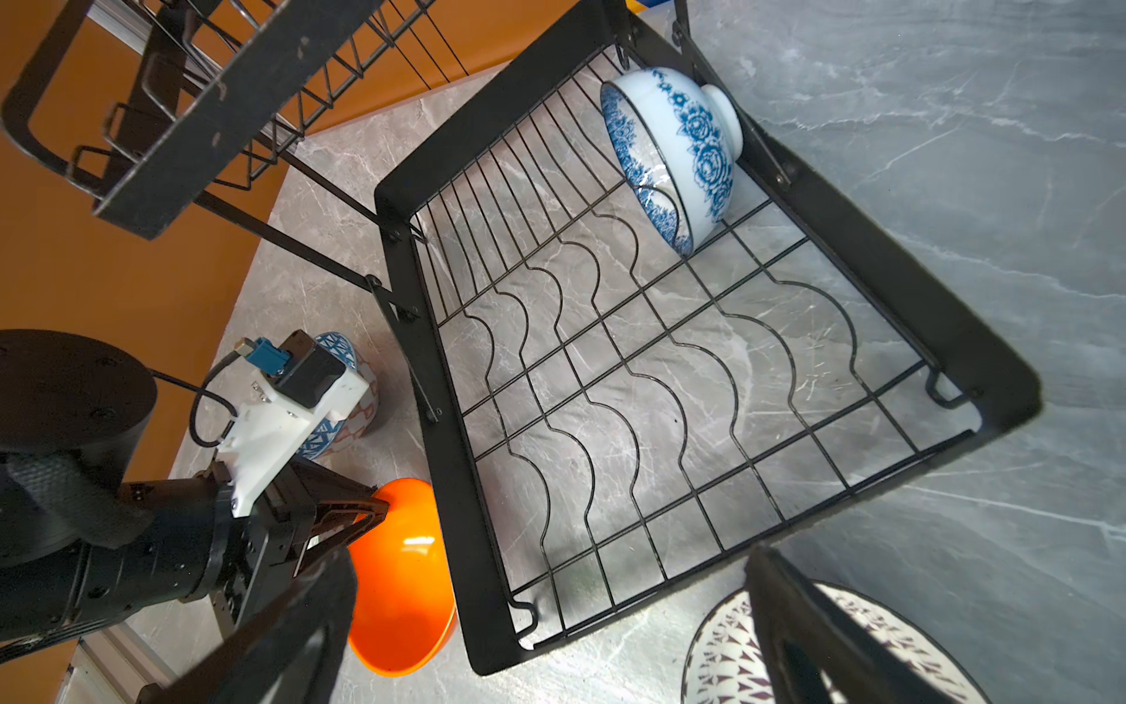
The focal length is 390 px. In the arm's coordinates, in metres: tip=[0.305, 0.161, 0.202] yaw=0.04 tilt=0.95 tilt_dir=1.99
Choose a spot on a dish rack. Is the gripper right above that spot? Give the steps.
Dish rack: at (662, 409)
Going straight down, the gripper lands at: (681, 532)
Error right in the image ≈ -0.003 m
Error up in the image ≈ 0.074 m
Image right, in the arm's axes = (cos(yaw), sin(yaw)) = (cos(0.04), sin(0.04)) = (0.999, 0.040)
Image up, in the arm's axes = (-sin(yaw), cos(yaw)) = (-0.040, 0.999)
Move = error right · image right + error up · image up = -0.003 · (0.999, 0.040) + 0.074 · (-0.040, 0.999) = (-0.006, 0.074) m
Goal = tip + move = (0.305, 0.161) + (-0.006, 0.074) = (0.299, 0.235) m
Distance to move = √((-0.006)² + 0.074²) = 0.074 m
Lined up (within 0.02 m)? 0.074 ≥ 0.02, so no
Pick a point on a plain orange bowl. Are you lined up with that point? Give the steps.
Plain orange bowl: at (404, 617)
Going straight down, the gripper lands at: (681, 532)
Error right in the image ≈ -0.202 m
Error up in the image ≈ -0.056 m
Image right, in the arm's axes = (cos(yaw), sin(yaw)) = (cos(0.04), sin(0.04)) = (0.999, 0.040)
Image up, in the arm's axes = (-sin(yaw), cos(yaw)) = (-0.040, 0.999)
Move = error right · image right + error up · image up = -0.202 · (0.999, 0.040) + (-0.056) · (-0.040, 0.999) = (-0.200, -0.064) m
Goal = tip + move = (0.305, 0.161) + (-0.200, -0.064) = (0.105, 0.097) m
Distance to move = √((-0.200)² + (-0.064)²) = 0.210 m
Lined up (within 0.02 m)? 0.210 ≥ 0.02, so no
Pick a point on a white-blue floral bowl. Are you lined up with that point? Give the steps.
White-blue floral bowl: at (674, 130)
Going straight down, the gripper lands at: (681, 532)
Error right in the image ≈ 0.039 m
Error up in the image ≈ 0.187 m
Image right, in the arm's axes = (cos(yaw), sin(yaw)) = (cos(0.04), sin(0.04)) = (0.999, 0.040)
Image up, in the arm's axes = (-sin(yaw), cos(yaw)) = (-0.040, 0.999)
Move = error right · image right + error up · image up = 0.039 · (0.999, 0.040) + 0.187 · (-0.040, 0.999) = (0.031, 0.188) m
Goal = tip + move = (0.305, 0.161) + (0.031, 0.188) = (0.336, 0.349) m
Distance to move = √(0.031² + 0.188²) = 0.191 m
Lined up (within 0.02 m)? 0.191 ≥ 0.02, so no
